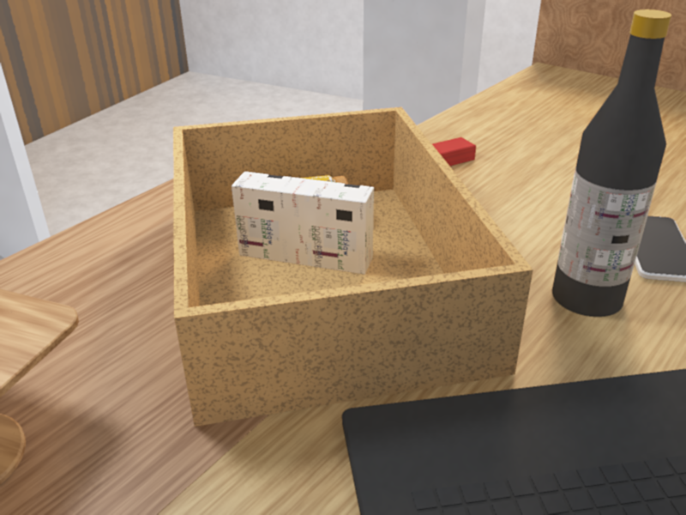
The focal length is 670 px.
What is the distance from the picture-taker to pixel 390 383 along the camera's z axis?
2.004 ft

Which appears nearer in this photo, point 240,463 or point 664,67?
point 240,463

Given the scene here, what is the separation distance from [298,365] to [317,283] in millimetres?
197

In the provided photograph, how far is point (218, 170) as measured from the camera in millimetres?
884

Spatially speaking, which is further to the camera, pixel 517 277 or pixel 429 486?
pixel 517 277

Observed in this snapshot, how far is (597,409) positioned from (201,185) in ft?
1.833

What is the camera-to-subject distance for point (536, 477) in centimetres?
52.4

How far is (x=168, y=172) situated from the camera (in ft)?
9.356

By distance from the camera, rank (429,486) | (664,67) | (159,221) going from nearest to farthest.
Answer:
1. (429,486)
2. (159,221)
3. (664,67)

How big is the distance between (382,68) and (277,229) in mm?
1661

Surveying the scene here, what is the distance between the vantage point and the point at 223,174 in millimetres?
889

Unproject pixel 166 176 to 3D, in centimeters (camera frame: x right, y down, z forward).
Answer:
(-73.9, -34.0, 282.4)

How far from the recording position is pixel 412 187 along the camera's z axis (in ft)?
2.816

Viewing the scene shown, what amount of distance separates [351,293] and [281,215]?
0.794 ft

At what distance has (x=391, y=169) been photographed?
938 mm

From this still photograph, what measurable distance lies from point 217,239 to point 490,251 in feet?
1.199

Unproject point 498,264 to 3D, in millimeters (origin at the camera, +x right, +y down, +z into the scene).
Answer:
(143, 7, 618)

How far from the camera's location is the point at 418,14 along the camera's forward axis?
6.975 ft

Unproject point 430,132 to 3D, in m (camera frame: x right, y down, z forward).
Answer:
(0.147, -0.211, 1.138)

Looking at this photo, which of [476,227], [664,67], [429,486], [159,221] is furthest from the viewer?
[664,67]

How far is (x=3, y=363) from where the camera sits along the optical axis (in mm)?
510

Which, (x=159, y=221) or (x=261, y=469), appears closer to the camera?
(x=261, y=469)

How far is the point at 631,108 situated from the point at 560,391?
0.262 m
